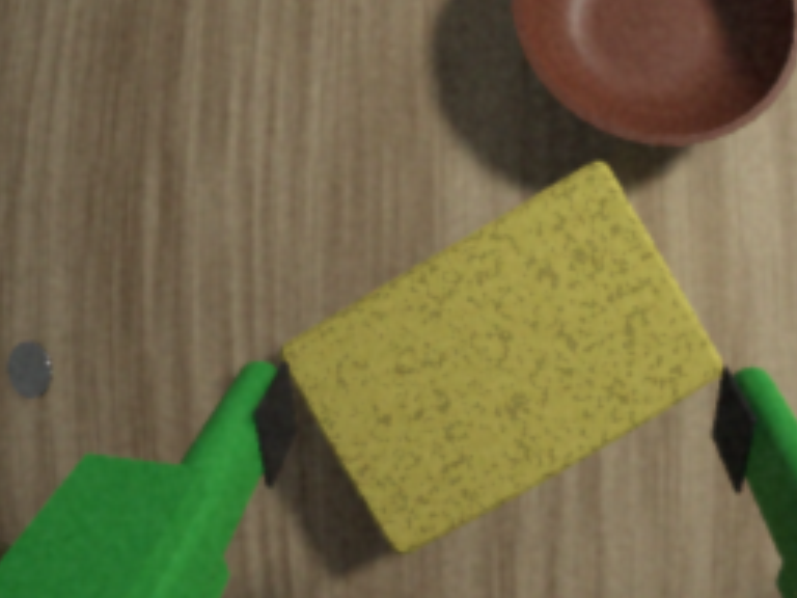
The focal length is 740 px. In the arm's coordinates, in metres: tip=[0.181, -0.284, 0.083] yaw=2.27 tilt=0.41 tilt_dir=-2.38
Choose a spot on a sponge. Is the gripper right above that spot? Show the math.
Sponge: pixel (502, 359)
Where the gripper would land: (513, 367)
Offset right in the image ≈ -0.003 m
Offset up in the image ≈ 0.003 m
Image right, in the arm's axes = (cos(yaw), sin(yaw)) = (cos(2.27), sin(2.27)) = (-0.644, 0.765)
Image up, in the arm's axes = (-sin(yaw), cos(yaw)) = (-0.765, -0.644)
Move = offset right × image right + offset up × image up = -0.003 × (-0.644, 0.765) + 0.003 × (-0.765, -0.644) = (0.000, -0.004) m
Target = tip + move = (0.181, -0.284) + (0.000, -0.004) = (0.181, -0.288) m
Length of the move = √(0.000² + (-0.004)²) = 0.004 m
Lined up (within 0.02 m)? 0.004 < 0.02, so yes
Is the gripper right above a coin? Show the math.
Coin: pixel (29, 369)
Where the gripper would land: (513, 367)
Offset right in the image ≈ -0.184 m
Offset up in the image ≈ -0.012 m
Image right, in the arm's axes = (cos(yaw), sin(yaw)) = (cos(2.27), sin(2.27)) = (-0.644, 0.765)
Image up, in the arm's axes = (-sin(yaw), cos(yaw)) = (-0.765, -0.644)
Move = offset right × image right + offset up × image up = -0.184 × (-0.644, 0.765) + (-0.012) × (-0.765, -0.644) = (0.128, -0.133) m
Target = tip + move = (0.181, -0.284) + (0.128, -0.133) = (0.309, -0.417) m
Length of the move = √(0.128² + (-0.133)²) = 0.185 m
Lined up (within 0.02 m)? 0.185 ≥ 0.02, so no
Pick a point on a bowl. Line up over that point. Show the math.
Bowl: pixel (658, 10)
Where the gripper would land: (513, 367)
Offset right in the image ≈ 0.048 m
Offset up in the image ≈ 0.118 m
Image right, in the arm's axes = (cos(yaw), sin(yaw)) = (cos(2.27), sin(2.27)) = (-0.644, 0.765)
Image up, in the arm's axes = (-sin(yaw), cos(yaw)) = (-0.765, -0.644)
Move = offset right × image right + offset up × image up = 0.048 × (-0.644, 0.765) + 0.118 × (-0.765, -0.644) = (-0.121, -0.039) m
Target = tip + move = (0.181, -0.284) + (-0.121, -0.039) = (0.060, -0.323) m
Length of the move = √((-0.121)² + (-0.039)²) = 0.127 m
Lined up before moving (within 0.02 m)? 0.127 ≥ 0.02, so no
